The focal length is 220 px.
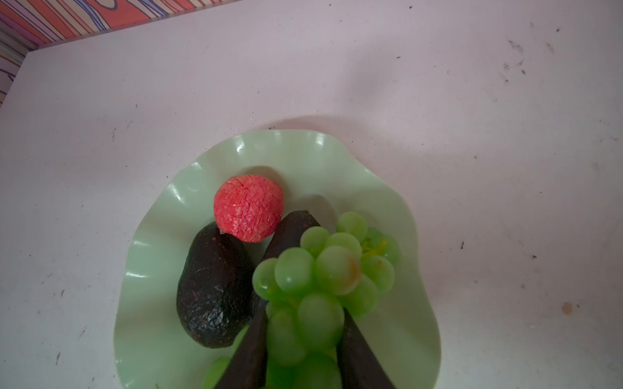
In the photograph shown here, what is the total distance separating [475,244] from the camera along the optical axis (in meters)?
0.188

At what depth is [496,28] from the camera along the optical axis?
0.790 ft

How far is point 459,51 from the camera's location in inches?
9.47

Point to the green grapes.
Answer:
(323, 268)

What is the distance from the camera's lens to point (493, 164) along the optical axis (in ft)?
0.668

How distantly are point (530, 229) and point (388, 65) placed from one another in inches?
7.71

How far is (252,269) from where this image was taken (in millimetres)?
179

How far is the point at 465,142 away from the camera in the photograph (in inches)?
8.38

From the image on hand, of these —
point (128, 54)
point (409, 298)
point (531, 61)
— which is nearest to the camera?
point (409, 298)

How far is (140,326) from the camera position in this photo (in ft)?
0.530

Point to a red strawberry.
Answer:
(248, 206)

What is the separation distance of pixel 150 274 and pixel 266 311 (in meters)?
0.149

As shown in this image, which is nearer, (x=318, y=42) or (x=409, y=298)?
(x=409, y=298)

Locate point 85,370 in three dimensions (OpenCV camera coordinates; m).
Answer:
(-0.236, 0.172, 0.215)

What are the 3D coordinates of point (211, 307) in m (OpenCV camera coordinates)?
(-0.071, 0.075, 0.153)

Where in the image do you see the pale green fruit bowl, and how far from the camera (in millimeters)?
(159, 209), 183 millimeters

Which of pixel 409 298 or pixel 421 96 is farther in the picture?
pixel 421 96

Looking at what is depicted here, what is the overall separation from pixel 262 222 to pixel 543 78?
0.933 feet

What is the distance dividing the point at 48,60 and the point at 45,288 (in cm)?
42.3

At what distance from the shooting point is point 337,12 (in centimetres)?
28.9

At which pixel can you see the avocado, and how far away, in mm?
[292, 223], 167 mm
